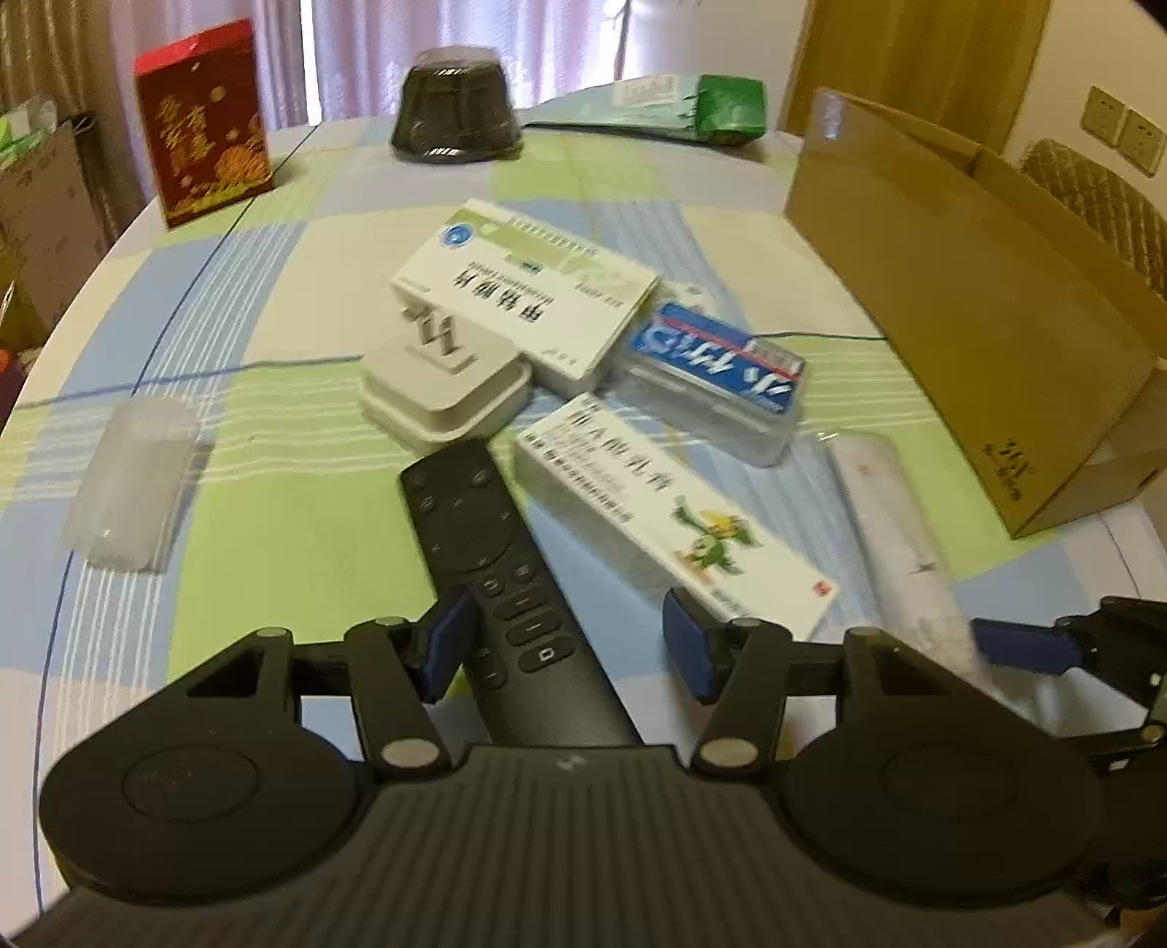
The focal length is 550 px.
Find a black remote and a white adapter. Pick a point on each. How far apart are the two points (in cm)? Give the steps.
Black remote: at (540, 686), depth ≈ 13.8 cm
White adapter: at (439, 383), depth ≈ 21.2 cm
Offset in the image plane ≈ 10.3 cm
Depth offset = 21.2 - 13.8 = 7.4 cm
Straight-line distance = √(offset in the image plane² + depth offset²) = √(10.3² + 7.4²) = 12.7 cm
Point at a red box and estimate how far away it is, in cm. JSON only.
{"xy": [196, 84], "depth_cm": 26.3}
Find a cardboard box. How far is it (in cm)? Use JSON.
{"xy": [1030, 337], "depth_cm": 19.2}
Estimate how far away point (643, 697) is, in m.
0.166
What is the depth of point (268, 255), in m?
0.314
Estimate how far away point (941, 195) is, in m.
0.231
